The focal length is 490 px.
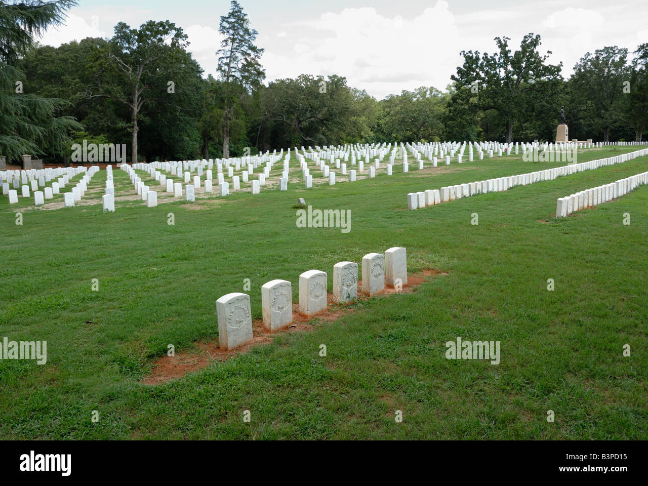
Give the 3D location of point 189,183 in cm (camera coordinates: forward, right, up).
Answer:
(2501, -689, 307)

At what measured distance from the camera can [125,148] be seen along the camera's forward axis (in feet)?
157

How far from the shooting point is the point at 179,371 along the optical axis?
5.01 m

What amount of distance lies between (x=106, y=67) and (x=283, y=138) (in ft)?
72.7

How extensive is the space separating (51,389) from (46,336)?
1.43m

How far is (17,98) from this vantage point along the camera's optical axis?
22.1 m

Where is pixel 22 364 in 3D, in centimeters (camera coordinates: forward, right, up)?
(497, -307, -124)

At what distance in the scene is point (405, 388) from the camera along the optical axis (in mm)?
4466

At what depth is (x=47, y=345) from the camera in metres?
5.39

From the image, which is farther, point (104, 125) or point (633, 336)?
point (104, 125)

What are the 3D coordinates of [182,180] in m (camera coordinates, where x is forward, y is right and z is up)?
(26.85, -7.79, 3.44)

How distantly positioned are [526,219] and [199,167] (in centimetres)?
2207

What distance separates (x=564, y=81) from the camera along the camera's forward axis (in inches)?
2301

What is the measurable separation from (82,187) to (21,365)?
1924cm

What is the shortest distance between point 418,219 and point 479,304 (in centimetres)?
641

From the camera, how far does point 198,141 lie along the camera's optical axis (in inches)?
2048

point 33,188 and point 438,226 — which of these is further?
point 33,188

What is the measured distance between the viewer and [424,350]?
522 centimetres

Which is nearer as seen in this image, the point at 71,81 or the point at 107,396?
the point at 107,396

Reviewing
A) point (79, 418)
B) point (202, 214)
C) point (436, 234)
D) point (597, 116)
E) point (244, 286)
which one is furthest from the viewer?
point (597, 116)

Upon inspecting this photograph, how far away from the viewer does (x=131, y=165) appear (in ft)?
133

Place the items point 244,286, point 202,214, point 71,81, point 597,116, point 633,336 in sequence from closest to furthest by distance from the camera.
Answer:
point 633,336
point 244,286
point 202,214
point 71,81
point 597,116

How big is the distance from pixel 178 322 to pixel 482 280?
14.7ft
